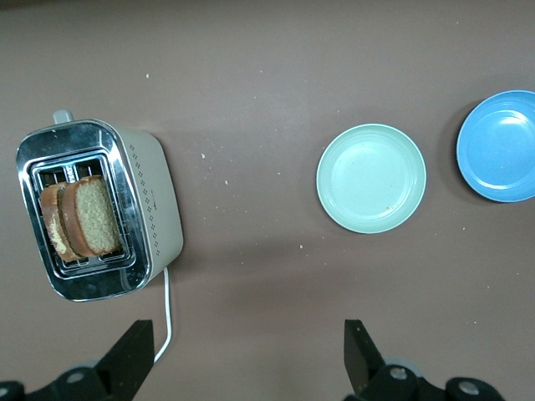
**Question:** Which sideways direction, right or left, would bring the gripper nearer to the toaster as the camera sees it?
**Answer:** left

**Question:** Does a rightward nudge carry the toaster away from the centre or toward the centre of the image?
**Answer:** toward the centre

